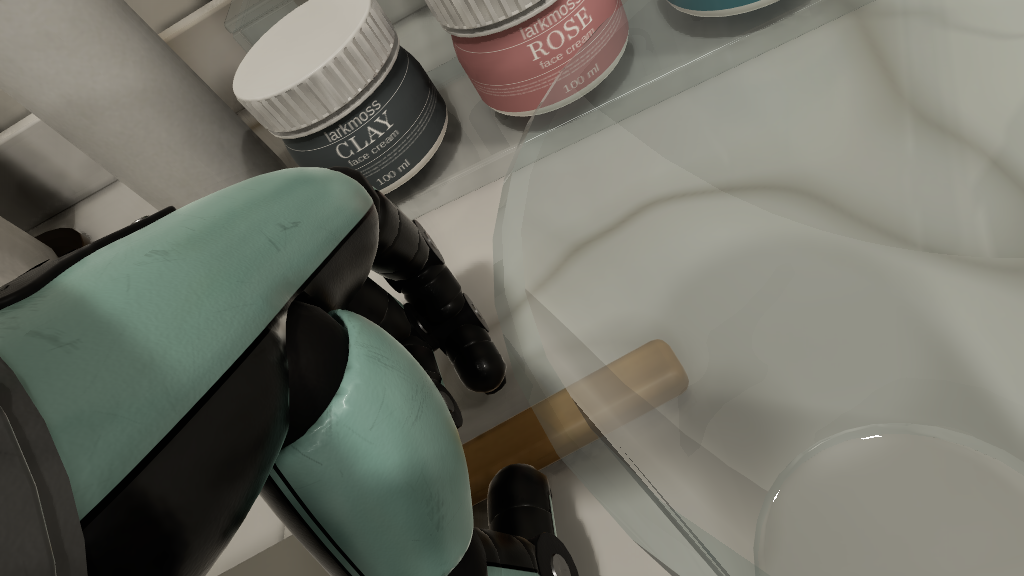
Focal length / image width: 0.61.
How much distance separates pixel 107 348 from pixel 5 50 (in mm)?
242

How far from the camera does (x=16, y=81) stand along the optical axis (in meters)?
0.242

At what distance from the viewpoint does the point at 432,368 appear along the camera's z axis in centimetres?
16.7

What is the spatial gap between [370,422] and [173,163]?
0.243 meters

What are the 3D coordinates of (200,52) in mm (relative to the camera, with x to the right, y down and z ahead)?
(-193, -146, 393)

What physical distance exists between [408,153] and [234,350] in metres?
0.199

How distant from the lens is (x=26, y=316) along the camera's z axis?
65 millimetres

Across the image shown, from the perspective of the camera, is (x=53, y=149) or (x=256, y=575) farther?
(x=53, y=149)

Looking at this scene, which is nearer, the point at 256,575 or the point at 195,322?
the point at 195,322

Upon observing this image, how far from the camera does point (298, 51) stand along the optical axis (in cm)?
24.3

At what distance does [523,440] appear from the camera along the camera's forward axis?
0.177 m

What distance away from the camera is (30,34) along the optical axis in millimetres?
232

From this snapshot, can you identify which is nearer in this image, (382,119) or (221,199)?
(221,199)

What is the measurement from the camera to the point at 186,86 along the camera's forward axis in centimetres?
27.8

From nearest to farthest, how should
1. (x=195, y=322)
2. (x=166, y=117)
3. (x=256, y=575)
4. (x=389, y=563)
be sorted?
(x=195, y=322)
(x=389, y=563)
(x=256, y=575)
(x=166, y=117)

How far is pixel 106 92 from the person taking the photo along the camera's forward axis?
0.831 feet

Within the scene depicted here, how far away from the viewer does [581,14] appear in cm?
22.9

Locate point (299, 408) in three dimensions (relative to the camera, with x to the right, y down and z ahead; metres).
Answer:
(-0.028, 0.016, 0.084)

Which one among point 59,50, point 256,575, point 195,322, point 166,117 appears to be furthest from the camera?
point 166,117

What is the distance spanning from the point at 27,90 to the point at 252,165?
0.088 m

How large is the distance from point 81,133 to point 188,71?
0.169ft

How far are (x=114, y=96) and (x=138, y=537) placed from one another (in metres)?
0.254

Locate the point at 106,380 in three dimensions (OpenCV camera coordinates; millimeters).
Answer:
(-38, 9, 60)
